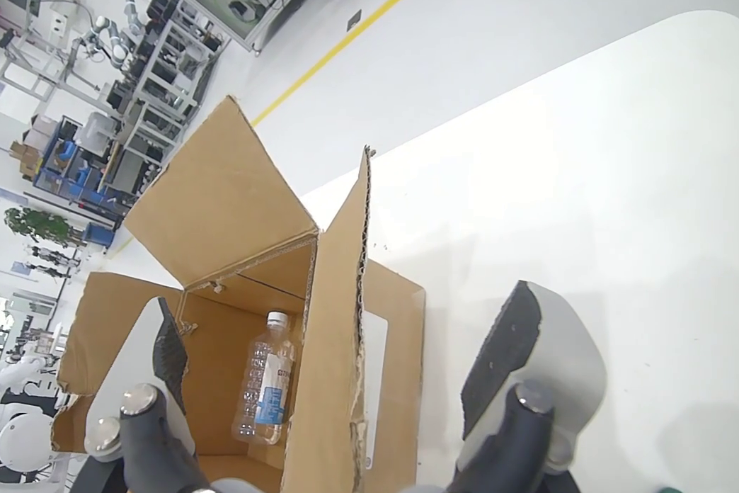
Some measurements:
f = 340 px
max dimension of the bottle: 6.9 in
